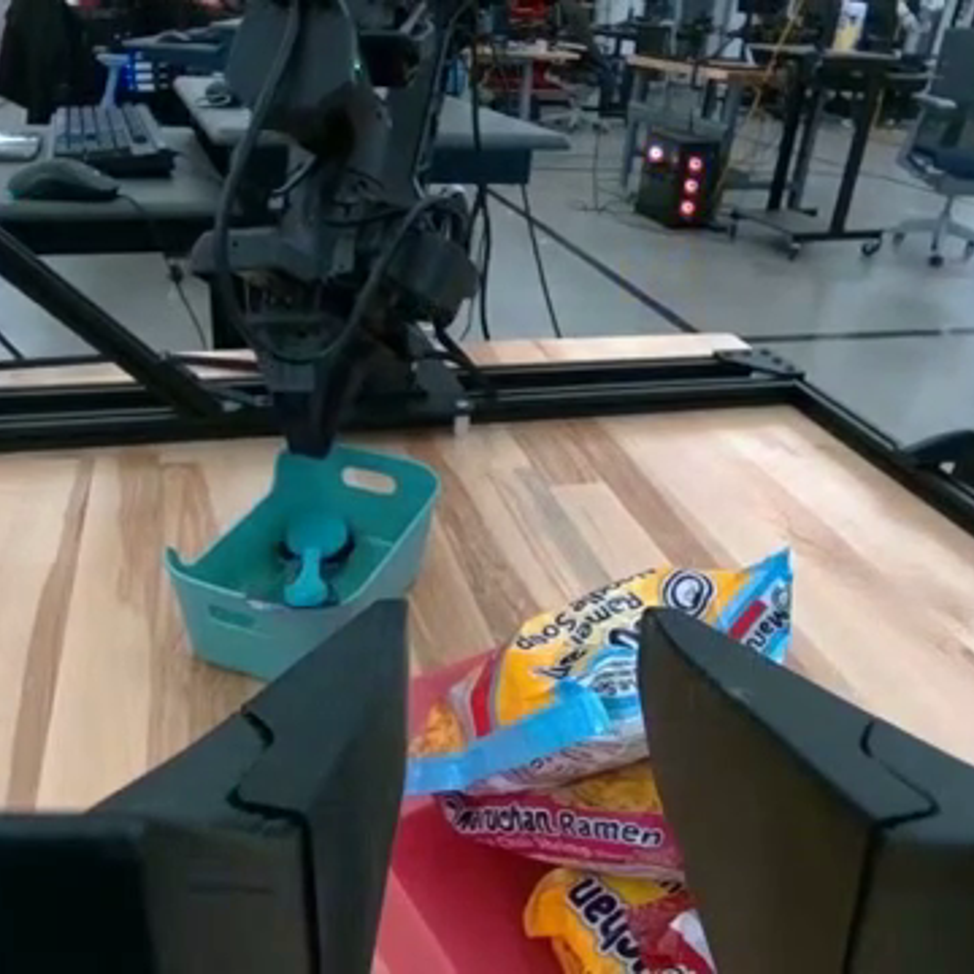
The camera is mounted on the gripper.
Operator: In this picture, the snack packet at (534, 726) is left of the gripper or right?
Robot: Right
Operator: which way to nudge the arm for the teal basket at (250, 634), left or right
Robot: Left
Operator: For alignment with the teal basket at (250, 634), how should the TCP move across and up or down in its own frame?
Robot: Left 10.2 cm / down 14.8 cm
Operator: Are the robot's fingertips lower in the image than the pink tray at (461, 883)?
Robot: No
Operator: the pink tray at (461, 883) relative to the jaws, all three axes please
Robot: Left 0.6 cm / down 20.6 cm / forward 17.0 cm
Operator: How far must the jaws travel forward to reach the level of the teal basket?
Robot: About 26.1 cm
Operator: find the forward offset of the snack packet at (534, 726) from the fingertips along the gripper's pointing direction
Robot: About 13.5 cm
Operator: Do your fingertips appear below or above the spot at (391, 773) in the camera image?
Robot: Above
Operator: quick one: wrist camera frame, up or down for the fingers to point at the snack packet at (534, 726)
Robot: Down
